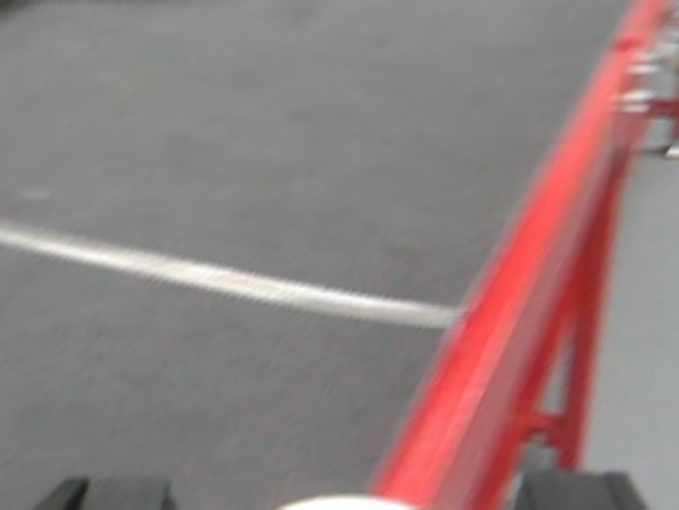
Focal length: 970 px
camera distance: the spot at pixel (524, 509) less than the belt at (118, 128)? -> Yep.
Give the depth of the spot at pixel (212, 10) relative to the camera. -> Around 143 centimeters.
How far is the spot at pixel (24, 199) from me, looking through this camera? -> Around 93 centimeters.
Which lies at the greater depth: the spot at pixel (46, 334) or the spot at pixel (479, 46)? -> The spot at pixel (479, 46).
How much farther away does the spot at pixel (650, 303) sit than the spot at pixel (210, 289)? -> Around 125 centimeters.
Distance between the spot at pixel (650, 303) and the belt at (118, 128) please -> Around 132 centimeters.
